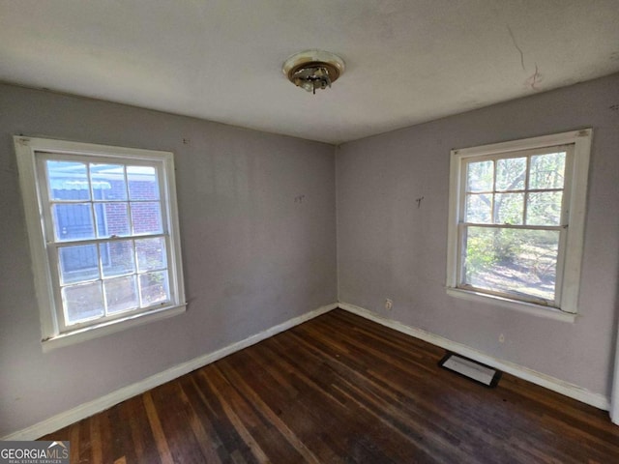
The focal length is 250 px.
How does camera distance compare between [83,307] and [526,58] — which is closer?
[526,58]

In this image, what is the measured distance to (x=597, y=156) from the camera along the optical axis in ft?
5.57

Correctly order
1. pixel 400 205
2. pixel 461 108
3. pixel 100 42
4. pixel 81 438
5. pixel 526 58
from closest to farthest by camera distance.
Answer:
pixel 100 42, pixel 526 58, pixel 81 438, pixel 461 108, pixel 400 205

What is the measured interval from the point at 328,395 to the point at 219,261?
153 centimetres

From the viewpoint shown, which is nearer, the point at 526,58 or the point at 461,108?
the point at 526,58

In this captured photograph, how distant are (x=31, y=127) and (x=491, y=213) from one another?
350 centimetres

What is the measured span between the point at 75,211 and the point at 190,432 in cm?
174

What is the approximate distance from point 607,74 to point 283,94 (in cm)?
212

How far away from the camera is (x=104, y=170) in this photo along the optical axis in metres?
1.88

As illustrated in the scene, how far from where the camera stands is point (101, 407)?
74.7 inches

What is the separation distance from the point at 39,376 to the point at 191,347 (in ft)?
3.19

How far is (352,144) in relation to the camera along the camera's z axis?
3.21m

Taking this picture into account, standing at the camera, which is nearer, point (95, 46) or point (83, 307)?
point (95, 46)

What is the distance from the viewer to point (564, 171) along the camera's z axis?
186 centimetres

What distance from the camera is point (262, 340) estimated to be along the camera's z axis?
2812 millimetres

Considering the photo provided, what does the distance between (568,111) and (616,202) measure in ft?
2.29

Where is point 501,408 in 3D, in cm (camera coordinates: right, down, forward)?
(140, 129, 182)

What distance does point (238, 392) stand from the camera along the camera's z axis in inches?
80.8

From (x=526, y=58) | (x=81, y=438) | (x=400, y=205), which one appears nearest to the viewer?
(x=526, y=58)

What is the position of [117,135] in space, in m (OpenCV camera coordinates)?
(-1.44, -0.72, 1.88)

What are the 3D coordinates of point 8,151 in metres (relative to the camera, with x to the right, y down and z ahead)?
(-1.85, -0.50, 1.54)

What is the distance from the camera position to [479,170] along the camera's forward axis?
227 cm

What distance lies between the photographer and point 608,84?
1632mm
